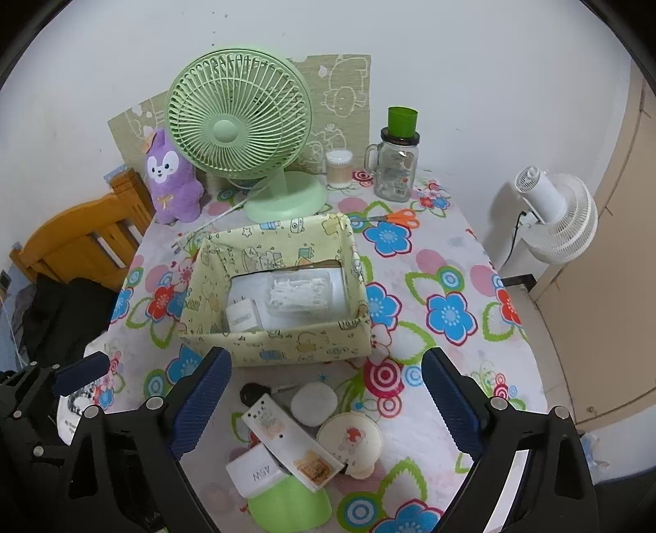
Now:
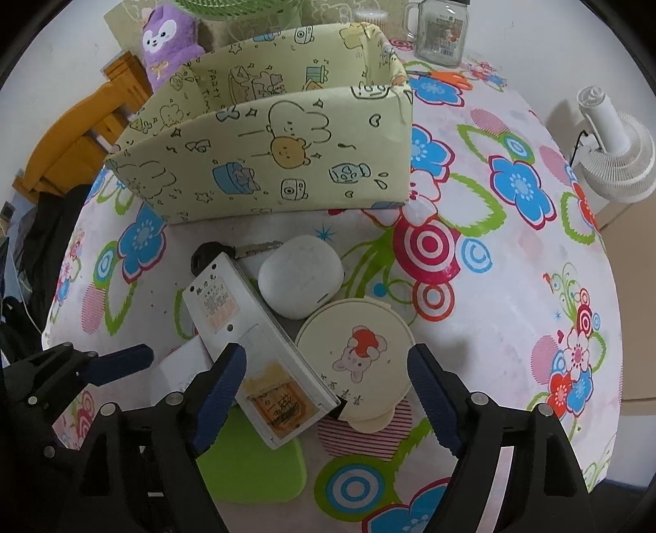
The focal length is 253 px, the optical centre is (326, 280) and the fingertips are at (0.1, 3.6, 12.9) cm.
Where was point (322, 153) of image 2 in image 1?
[323, 347]
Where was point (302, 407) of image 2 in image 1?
[327, 469]
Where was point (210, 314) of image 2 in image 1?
[266, 429]
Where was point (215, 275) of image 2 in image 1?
[265, 407]
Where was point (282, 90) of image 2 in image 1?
[281, 263]
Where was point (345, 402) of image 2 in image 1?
[347, 465]
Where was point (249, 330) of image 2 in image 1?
[293, 436]
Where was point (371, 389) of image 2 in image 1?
[360, 456]
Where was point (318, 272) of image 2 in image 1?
[324, 402]
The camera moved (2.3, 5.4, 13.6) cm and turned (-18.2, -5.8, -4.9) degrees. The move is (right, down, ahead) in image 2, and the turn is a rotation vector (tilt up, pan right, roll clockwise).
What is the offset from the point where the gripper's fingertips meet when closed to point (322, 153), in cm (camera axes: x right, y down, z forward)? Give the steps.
In image 1: (323, 347)
Lens distortion: too large to triangulate
Depth by eye ≈ 12.2 cm
Right of the camera ≈ -0.2 cm
Down from the camera ≈ -6.7 cm
Offset = (right, down, depth) - fingertips = (-0.2, -6.7, 12.2) - (0.1, 3.6, 12.9) = (-0.3, -10.3, -0.7) cm
Would the fingertips close on that exact spot? no
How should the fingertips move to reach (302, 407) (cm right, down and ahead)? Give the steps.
In image 1: (327, 469)
Lens distortion: too large to triangulate
Depth by eye ≈ 11.3 cm
Right of the camera ≈ -1.2 cm
Down from the camera ≈ 6.2 cm
Offset = (right, down, depth) - fingertips = (-1.2, 6.2, 11.3) - (0.1, 3.6, 12.9) = (-1.3, 2.6, -1.6) cm
Would the fingertips close on that exact spot? no
